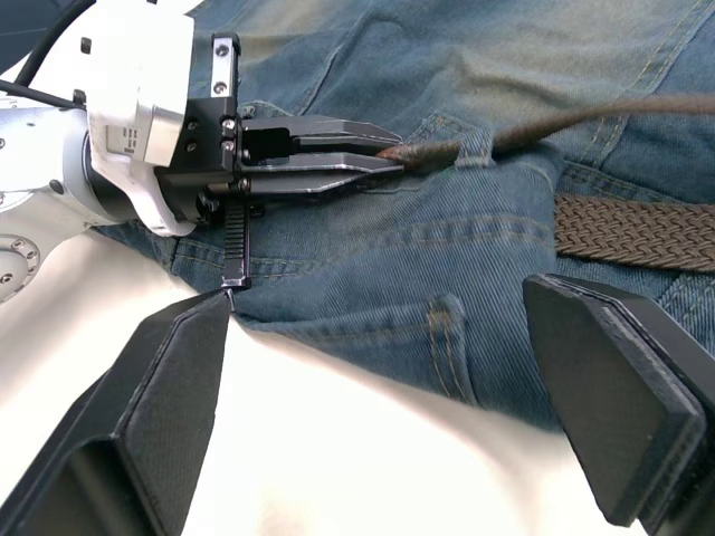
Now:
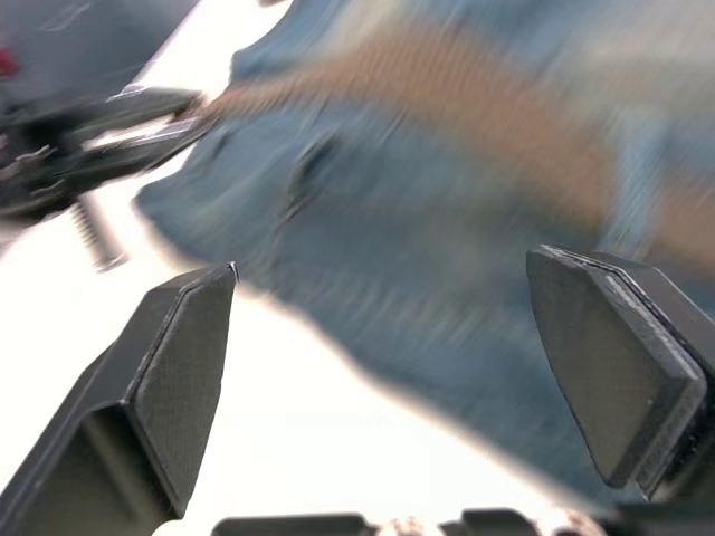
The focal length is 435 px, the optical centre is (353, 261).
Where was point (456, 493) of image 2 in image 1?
[312, 409]
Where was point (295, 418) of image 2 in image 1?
hidden
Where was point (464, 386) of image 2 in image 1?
[325, 316]
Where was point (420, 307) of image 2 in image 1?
[294, 250]
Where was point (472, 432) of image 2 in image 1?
[330, 358]
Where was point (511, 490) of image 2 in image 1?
[358, 403]
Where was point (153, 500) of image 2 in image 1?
on the gripper
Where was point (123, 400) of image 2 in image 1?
on the gripper
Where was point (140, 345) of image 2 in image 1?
on the gripper
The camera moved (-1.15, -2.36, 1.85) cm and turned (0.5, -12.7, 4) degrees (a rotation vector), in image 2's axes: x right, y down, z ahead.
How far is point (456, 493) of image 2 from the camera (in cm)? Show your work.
Same point in image 1: (312, 409)
Lens distortion: small
Corrected for the turn = (312, 409) rotated by (-0.5, 12.7, -4) degrees = (420, 413)
Shift in y = 413 - 493 = -80 px
Pixels from centre = 413 - 261 = 152 px
Depth = (focal length * move down - pixels from centre * move ahead) / shift = (435 * (-2.36) - 152 * 1.85) / (-80) = (-1026.6 - 281.2) / (-80) = -1307.8 / (-80) = 16.3 cm
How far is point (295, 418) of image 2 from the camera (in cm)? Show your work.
Same point in image 1: hidden, so can't triangulate
Depth ≈ 21.8 cm
